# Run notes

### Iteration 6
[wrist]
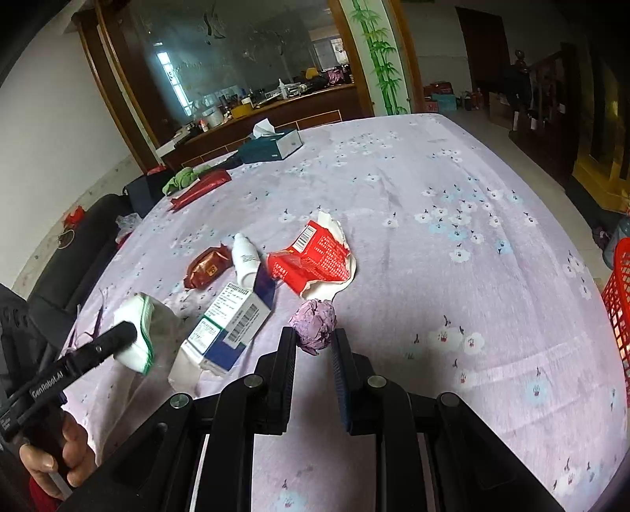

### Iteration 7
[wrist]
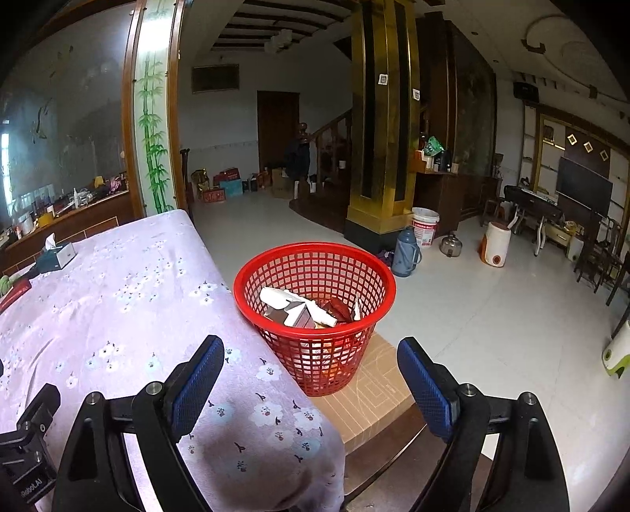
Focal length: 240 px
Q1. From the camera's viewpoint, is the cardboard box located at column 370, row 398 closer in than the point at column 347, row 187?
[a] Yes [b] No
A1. a

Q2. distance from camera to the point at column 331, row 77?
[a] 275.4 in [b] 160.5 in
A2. b

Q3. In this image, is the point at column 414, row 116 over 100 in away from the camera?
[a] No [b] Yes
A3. a

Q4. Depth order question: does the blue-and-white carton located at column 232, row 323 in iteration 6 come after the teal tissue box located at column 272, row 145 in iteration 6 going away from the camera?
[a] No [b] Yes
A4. a

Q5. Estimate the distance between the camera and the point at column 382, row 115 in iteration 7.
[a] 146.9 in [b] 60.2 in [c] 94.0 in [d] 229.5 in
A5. b

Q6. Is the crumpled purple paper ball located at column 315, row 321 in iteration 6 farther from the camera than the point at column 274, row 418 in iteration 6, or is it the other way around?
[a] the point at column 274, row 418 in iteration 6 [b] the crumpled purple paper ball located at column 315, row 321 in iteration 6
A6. b

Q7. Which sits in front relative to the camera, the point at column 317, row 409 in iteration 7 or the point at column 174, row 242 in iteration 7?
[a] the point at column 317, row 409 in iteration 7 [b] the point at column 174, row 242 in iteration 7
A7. a

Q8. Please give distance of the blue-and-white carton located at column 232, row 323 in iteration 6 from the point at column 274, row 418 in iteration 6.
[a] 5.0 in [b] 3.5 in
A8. a

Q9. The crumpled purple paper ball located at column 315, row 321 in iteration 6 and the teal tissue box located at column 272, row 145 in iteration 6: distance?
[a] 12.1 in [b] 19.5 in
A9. b

